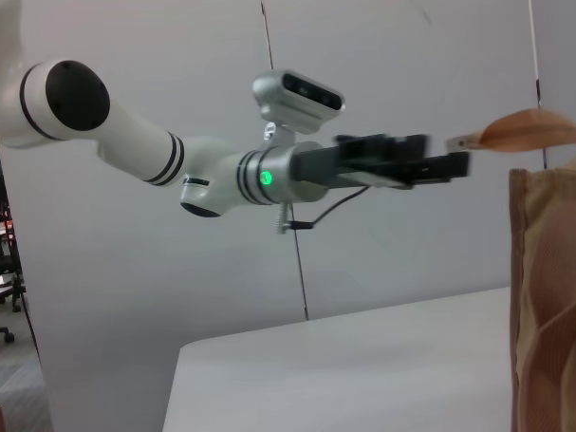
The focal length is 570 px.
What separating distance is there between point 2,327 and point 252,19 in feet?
10.210

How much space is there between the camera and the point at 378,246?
2.830ft

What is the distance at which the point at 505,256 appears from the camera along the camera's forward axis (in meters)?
0.884

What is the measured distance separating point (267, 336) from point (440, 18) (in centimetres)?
51.7

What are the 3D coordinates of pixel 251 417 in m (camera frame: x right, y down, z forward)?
(-0.035, 0.196, 0.563)

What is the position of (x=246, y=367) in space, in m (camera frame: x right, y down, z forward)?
(-0.050, 0.183, 0.695)

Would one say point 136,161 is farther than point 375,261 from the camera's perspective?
No

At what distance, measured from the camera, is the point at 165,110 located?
2.652ft

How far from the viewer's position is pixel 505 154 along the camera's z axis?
0.862 metres

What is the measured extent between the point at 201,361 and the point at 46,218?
0.300 m

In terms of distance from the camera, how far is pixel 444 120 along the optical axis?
0.847m

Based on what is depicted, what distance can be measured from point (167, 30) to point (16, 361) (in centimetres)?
248.6

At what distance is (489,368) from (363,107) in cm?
40.7

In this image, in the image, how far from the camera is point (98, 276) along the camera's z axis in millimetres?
828

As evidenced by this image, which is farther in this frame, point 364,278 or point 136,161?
point 364,278

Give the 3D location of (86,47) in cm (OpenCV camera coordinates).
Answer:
(-27.3, -22.8, 78.8)

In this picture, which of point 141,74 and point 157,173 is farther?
point 141,74

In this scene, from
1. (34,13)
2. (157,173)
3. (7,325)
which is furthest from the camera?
(7,325)

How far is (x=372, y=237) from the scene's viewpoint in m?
0.860

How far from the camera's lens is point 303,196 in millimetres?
505

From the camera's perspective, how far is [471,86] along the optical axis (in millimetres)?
844

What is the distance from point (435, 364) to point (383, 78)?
1.361 feet

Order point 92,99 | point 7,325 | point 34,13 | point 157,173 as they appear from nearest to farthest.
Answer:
point 92,99 < point 157,173 < point 34,13 < point 7,325
